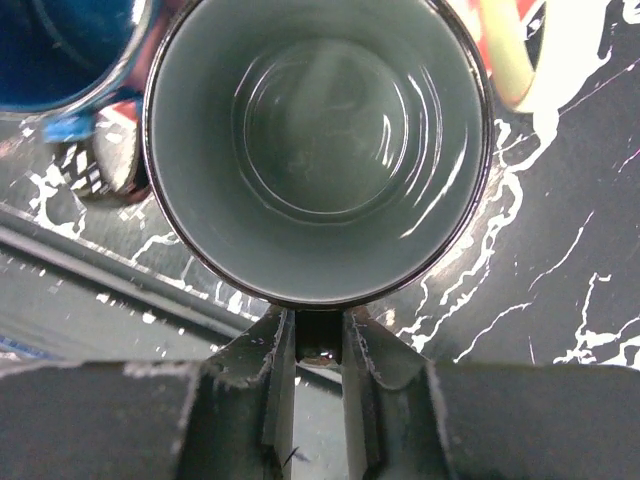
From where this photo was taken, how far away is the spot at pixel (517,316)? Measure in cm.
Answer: 23.3 cm
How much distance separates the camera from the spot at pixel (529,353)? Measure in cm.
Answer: 24.3 cm
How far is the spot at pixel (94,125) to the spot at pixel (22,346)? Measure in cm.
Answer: 19.4 cm
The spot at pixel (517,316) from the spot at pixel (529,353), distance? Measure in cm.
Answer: 3.0 cm
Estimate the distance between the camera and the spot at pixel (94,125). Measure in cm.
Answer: 11.7 cm
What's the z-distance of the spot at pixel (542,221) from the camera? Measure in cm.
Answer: 20.9 cm
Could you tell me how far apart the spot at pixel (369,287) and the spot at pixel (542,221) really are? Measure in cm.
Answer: 14.4 cm
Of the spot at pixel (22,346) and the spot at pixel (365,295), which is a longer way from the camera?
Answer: the spot at pixel (22,346)
